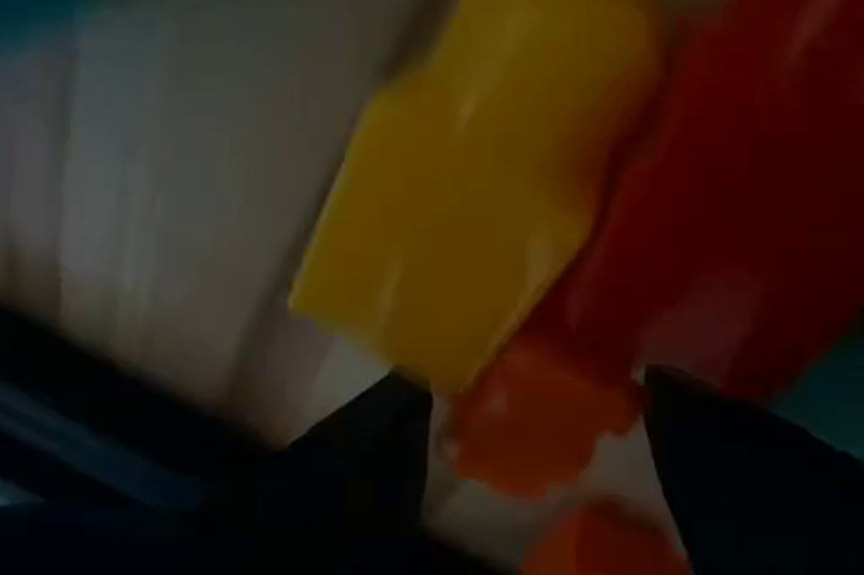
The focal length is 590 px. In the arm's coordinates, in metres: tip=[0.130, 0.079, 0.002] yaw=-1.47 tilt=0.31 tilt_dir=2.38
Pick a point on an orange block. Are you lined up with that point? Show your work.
Orange block: at (533, 438)
Spot straight below the gripper: (547, 391)
Gap right in the picture ≈ 0.000 m
Gap up in the picture ≈ 0.003 m
Picture right, in the arm's axes = (cos(yaw), sin(yaw)) = (cos(-1.47), sin(-1.47)) = (0.101, -0.995)
Picture up, in the arm's axes = (-sin(yaw), cos(yaw)) = (0.995, 0.101)
Move = gap right · picture right + gap up · picture up = 0.000 · (0.101, -0.995) + 0.003 · (0.995, 0.101) = (0.003, 0.000) m
New position = tip + move = (0.130, 0.079) + (0.003, 0.000) = (0.133, 0.079) m
Distance to move = √(0.003² + 0.000²) = 0.003 m
Lined up (within 0.02 m)? 0.003 < 0.02, so yes
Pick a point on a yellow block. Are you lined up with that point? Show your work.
Yellow block: at (473, 175)
Spot straight below the gripper: (547, 391)
Gap right in the picture ≈ -0.008 m
Gap up in the picture ≈ 0.047 m
Picture right, in the arm's axes = (cos(yaw), sin(yaw)) = (cos(-1.47), sin(-1.47)) = (0.101, -0.995)
Picture up, in the arm's axes = (-sin(yaw), cos(yaw)) = (0.995, 0.101)
Move = gap right · picture right + gap up · picture up = -0.008 · (0.101, -0.995) + 0.047 · (0.995, 0.101) = (0.046, 0.013) m
New position = tip + move = (0.130, 0.079) + (0.046, 0.013) = (0.176, 0.092) m
Distance to move = √(0.046² + 0.013²) = 0.048 m
Lined up (within 0.02 m)? 0.048 ≥ 0.02, so no
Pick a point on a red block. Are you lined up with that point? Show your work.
Red block: at (778, 195)
Spot straight below the gripper: (547, 391)
Gap right in the picture ≈ 0.026 m
Gap up in the picture ≈ 0.049 m
Picture right, in the arm's axes = (cos(yaw), sin(yaw)) = (cos(-1.47), sin(-1.47)) = (0.101, -0.995)
Picture up, in the arm's axes = (-sin(yaw), cos(yaw)) = (0.995, 0.101)
Move = gap right · picture right + gap up · picture up = 0.026 · (0.101, -0.995) + 0.049 · (0.995, 0.101) = (0.051, -0.021) m
New position = tip + move = (0.130, 0.079) + (0.051, -0.021) = (0.181, 0.058) m
Distance to move = √(0.051² + (-0.021)²) = 0.055 m
Lined up (within 0.02 m)? 0.055 ≥ 0.02, so no
